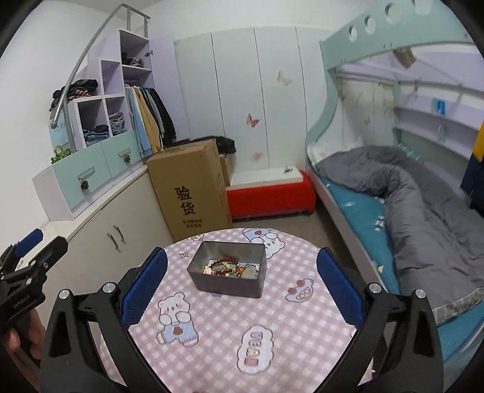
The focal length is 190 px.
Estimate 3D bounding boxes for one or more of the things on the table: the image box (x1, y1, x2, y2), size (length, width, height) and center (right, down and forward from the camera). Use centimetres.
1. gray rectangular box: [187, 241, 267, 298]; [16.0, 10.4, 5.9]; [-2.7, 15.4, 37.2] cm

